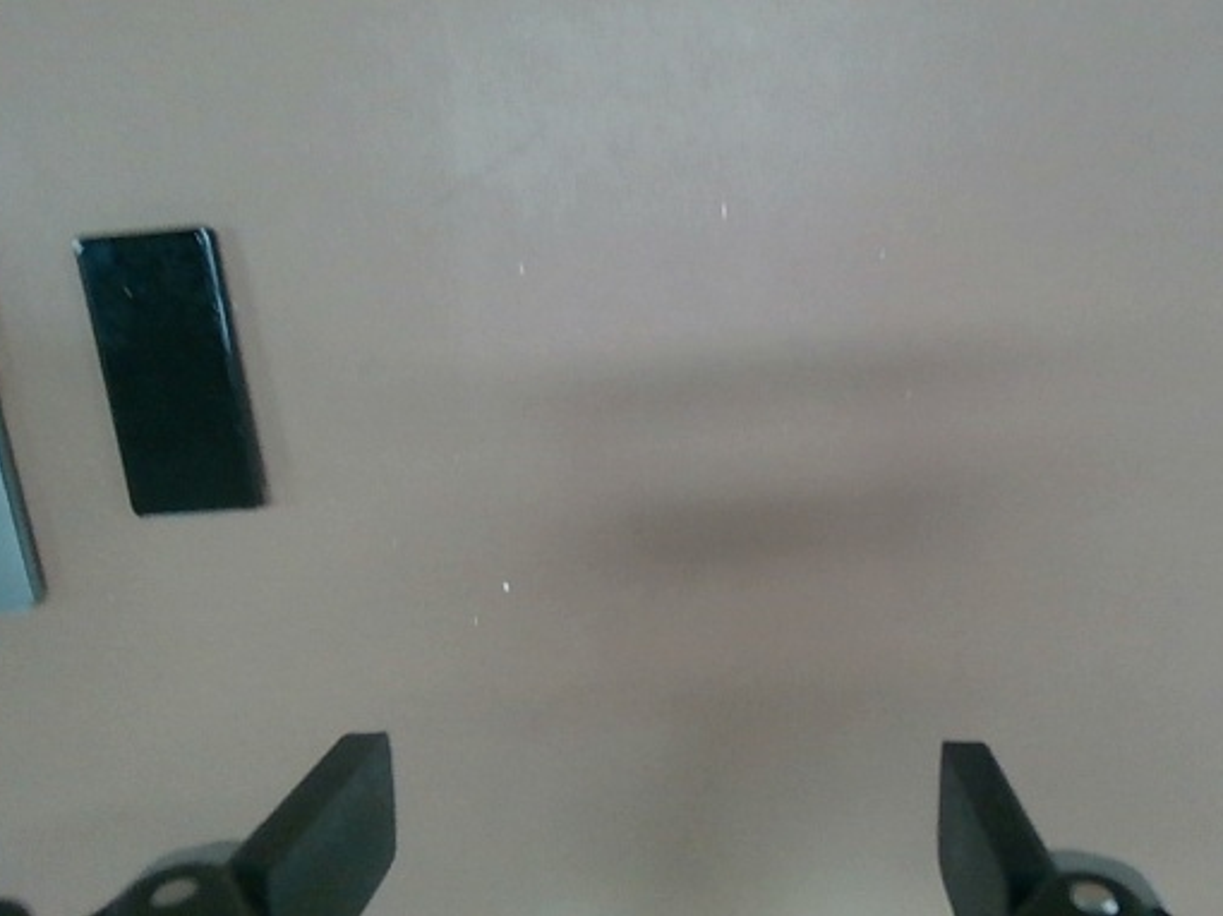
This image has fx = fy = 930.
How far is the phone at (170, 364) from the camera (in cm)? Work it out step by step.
Real span ≈ 15.6 cm
Opposite edges: (143, 233), (200, 510)
Span in pixels = sqrt((200 - 143)^2 + (510 - 233)^2) = 283 px
Distance from the camera = focal length * real span / span in pixels = 930 * 15.6 / 283 = 51.3 cm
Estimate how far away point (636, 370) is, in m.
0.52
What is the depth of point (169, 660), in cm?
55.5
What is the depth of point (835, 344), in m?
0.52
